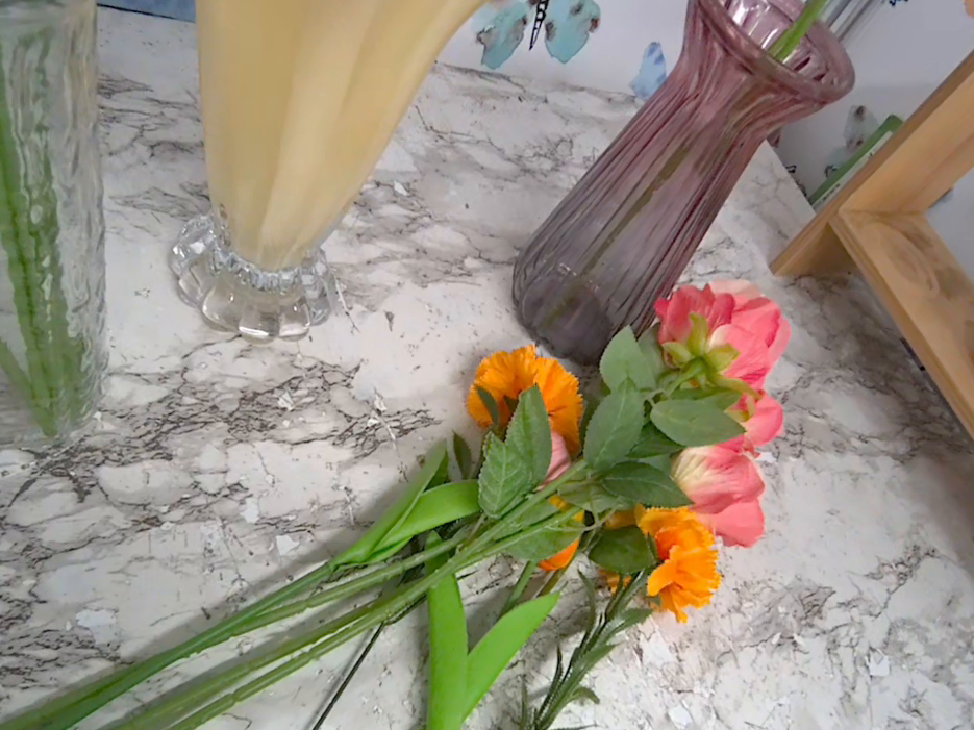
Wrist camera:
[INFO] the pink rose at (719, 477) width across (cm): 4.4
